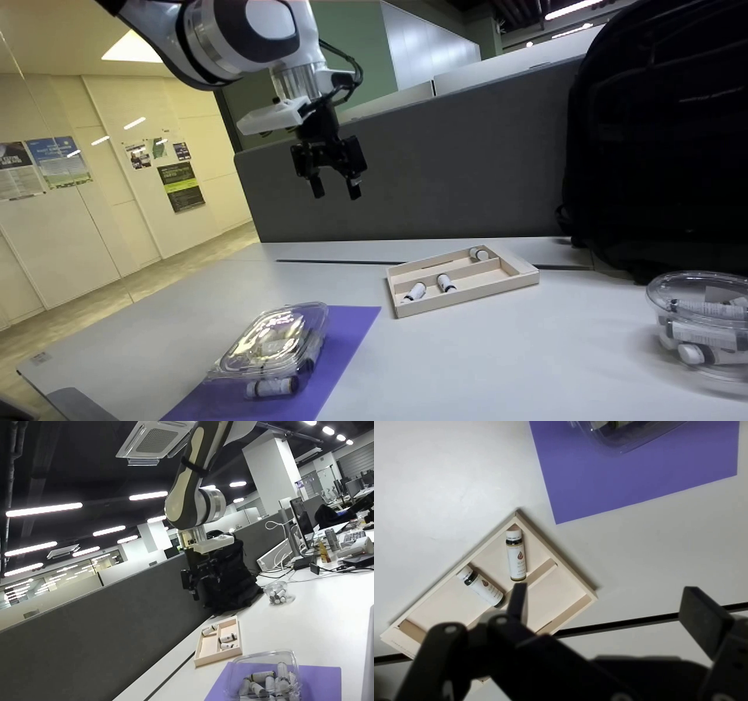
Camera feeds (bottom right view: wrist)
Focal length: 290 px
Q1. Between the point at [449, 641] and the cap at pixel [513, 534], which is further from where the shot was taken? Answer in JSON.
A1. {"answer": "cap at pixel [513, 534]"}

Q2. Tell me the distance from the viewpoint to the point at [526, 570]. Give it in cm. Answer in JSON.
A2. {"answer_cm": 42.0}

Q3. How much distance separates the camera from the point at [667, 555]? Give it in cm. Answer in JSON.
A3. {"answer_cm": 45.1}

Q4. Is the point at [427, 521] located more distant from the camera compared to the point at [383, 629]? Answer in JSON.
A4. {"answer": false}

Q5. Along the viewing direction, how far away is the point at [396, 630]? Give it in cm. Answer in JSON.
A5. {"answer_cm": 41.9}

